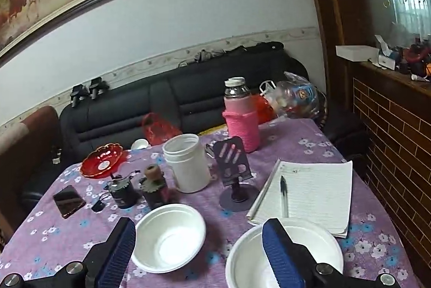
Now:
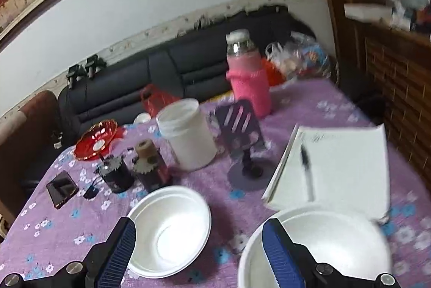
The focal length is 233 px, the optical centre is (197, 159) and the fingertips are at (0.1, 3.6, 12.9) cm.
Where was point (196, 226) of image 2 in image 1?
[193, 234]
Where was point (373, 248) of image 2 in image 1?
[333, 255]
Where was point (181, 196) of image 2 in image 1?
[180, 211]
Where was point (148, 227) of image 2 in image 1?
[152, 235]
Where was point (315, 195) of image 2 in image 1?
[289, 214]
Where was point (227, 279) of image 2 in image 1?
[216, 276]
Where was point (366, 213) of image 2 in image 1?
[329, 229]
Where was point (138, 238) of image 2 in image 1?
[144, 243]
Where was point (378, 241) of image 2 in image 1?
[337, 251]
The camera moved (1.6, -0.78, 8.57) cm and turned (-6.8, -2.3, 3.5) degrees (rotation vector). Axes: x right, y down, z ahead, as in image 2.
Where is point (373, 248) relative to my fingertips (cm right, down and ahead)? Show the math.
Match in image 1: (333, 255)
Lens distortion: too large to triangulate
Depth by eye ≈ 17.2 cm
Right of the camera ≈ 17.6 cm
Down from the camera ≈ 8.9 cm
Offset = (right, down, depth) - fingertips = (17.6, 8.9, 17.2) - (0.1, 3.6, 12.9) = (17.5, 5.3, 4.3) cm
Between the fingers? no
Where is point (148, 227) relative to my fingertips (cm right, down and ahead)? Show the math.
Match in image 1: (152, 235)
Lens distortion: too large to triangulate
Depth by eye ≈ 33.5 cm
Right of the camera ≈ -7.4 cm
Down from the camera ≈ 10.1 cm
Offset = (right, down, depth) - fingertips = (-7.4, 10.1, 33.5) - (0.1, 3.6, 12.9) = (-7.5, 6.5, 20.6) cm
Between the fingers? no
